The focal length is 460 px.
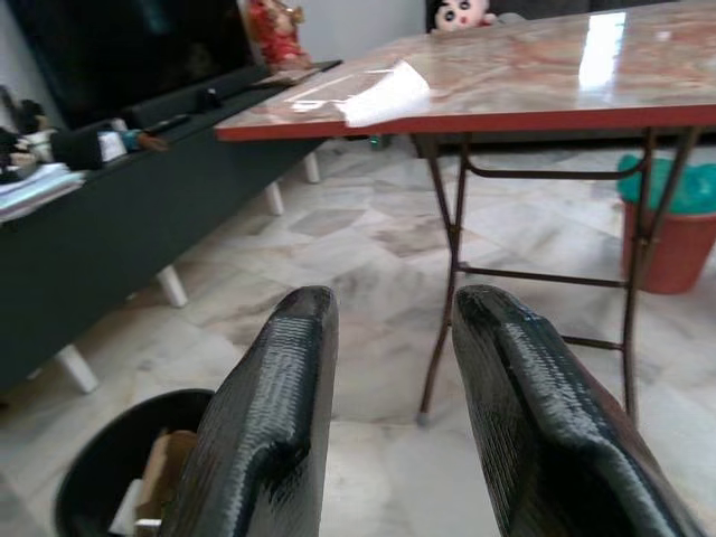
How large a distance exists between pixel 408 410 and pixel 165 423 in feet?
1.668

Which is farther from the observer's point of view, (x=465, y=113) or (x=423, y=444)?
(x=423, y=444)

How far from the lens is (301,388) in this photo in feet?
0.201

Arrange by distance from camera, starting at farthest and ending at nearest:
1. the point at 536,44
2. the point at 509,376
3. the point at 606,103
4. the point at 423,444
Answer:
the point at 423,444 > the point at 536,44 > the point at 606,103 > the point at 509,376

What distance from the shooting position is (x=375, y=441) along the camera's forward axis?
3.203 ft

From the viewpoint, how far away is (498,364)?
0.071 metres

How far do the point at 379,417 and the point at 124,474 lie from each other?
511 millimetres

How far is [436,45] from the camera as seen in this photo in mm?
939

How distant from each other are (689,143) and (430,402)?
69.7cm

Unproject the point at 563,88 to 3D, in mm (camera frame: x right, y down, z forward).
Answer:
(220, -192, 500)

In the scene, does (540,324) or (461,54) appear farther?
(461,54)

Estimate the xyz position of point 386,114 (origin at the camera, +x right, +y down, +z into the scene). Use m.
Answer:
(0.028, -0.172, 0.527)

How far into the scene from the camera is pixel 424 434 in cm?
97.2

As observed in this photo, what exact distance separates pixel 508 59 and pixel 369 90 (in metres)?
0.237

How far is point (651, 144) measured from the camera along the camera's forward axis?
866 mm

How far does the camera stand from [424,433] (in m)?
0.975

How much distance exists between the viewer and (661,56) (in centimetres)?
56.3

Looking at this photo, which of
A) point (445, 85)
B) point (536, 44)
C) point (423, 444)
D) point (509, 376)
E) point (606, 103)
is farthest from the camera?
point (423, 444)

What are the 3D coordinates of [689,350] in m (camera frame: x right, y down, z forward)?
(0.757, 0.201, 1.055)

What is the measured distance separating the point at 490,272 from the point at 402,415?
44.6 cm

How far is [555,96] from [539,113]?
0.139 feet

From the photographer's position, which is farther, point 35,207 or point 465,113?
point 35,207

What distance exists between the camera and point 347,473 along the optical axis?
92.1cm
